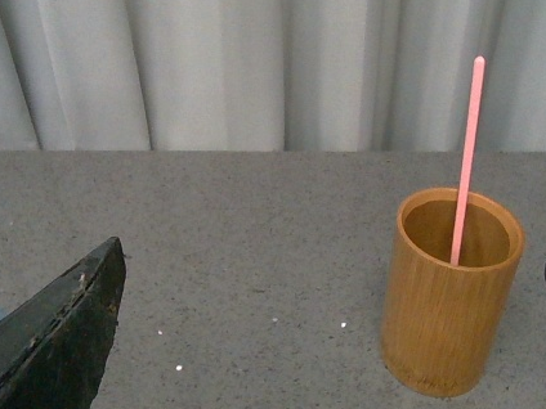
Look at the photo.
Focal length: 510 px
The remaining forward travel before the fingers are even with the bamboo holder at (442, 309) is 0.150m.
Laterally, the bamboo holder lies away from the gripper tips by 0.092m right.
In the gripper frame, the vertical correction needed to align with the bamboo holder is 0.188m down.
